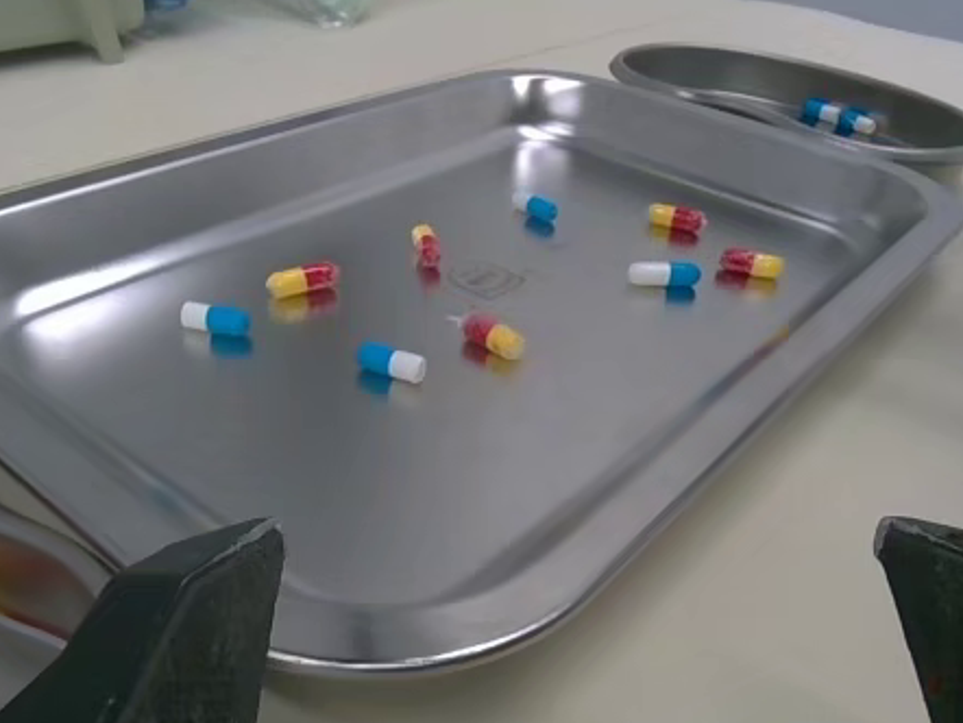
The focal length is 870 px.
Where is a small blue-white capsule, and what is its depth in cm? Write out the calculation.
Location: (216, 321)
Opposite edges: (180, 313), (249, 325)
Span in pixels = √((249 - 180)² + (325 - 313)²) = 70 px
True span ≈ 2.0 cm
Distance = focal length · true span / span in pixels = 870 · 2.0 / 70 = 24.9 cm
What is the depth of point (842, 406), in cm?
23.2
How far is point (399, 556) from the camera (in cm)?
17.3
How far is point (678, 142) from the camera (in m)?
0.36
